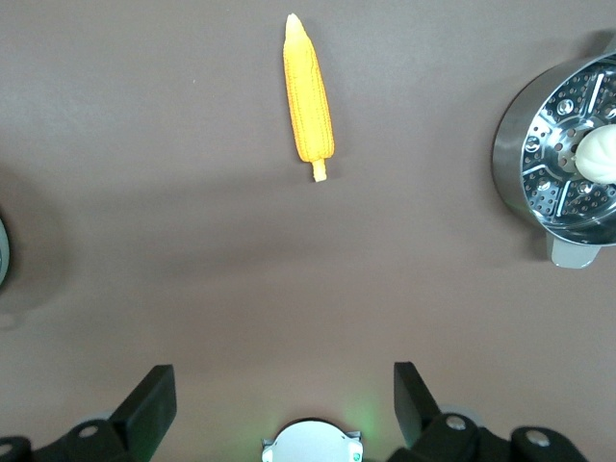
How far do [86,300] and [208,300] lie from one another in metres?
0.204

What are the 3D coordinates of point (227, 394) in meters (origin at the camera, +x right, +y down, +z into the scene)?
(-0.147, 0.287, 0.659)

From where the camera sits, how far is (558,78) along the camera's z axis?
43.8 cm

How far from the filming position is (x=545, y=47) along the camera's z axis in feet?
1.575

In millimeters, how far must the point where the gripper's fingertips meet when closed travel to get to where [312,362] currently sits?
499

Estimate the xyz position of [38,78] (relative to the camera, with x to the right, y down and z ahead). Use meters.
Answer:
(-0.374, -0.212, 0.507)

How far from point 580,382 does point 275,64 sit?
2.360 ft

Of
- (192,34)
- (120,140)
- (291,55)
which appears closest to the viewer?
(291,55)

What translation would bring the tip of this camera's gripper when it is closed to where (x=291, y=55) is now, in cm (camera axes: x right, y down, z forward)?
(-1.3, -27.8, 29.3)

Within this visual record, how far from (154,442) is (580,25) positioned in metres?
0.625

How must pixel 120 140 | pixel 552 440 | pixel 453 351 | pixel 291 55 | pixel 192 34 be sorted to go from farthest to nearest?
pixel 453 351 → pixel 120 140 → pixel 192 34 → pixel 291 55 → pixel 552 440

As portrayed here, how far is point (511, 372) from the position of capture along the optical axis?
633mm

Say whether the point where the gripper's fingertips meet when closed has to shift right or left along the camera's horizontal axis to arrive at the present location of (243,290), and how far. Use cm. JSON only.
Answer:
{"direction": "left", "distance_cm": 9.7}

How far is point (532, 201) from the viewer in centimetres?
54.4

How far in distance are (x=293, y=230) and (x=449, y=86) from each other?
296mm

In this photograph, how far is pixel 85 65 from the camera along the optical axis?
1.643 feet

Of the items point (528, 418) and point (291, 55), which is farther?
point (528, 418)

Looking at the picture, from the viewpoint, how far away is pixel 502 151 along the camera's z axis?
493mm

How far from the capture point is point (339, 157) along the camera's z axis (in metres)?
0.530

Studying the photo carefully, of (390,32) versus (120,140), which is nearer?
(390,32)

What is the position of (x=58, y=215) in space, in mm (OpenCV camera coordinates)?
(-386, -27, 566)

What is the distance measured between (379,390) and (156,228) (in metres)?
0.463

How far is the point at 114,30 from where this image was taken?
0.487 m

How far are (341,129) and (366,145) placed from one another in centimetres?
4.2

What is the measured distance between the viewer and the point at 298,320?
2.004 ft

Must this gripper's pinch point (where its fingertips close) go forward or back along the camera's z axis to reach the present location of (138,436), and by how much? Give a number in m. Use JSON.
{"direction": "back", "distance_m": 0.047}

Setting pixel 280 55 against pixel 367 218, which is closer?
pixel 280 55
